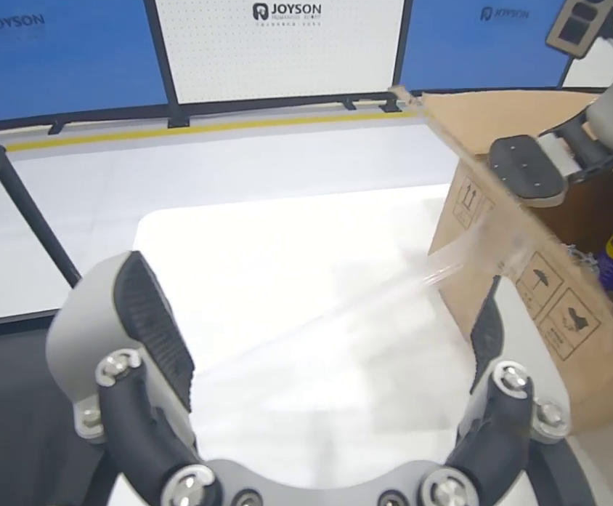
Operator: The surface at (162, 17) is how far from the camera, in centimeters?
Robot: 190.1 centimeters
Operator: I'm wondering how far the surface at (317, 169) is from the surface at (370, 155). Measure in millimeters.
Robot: 370 millimeters
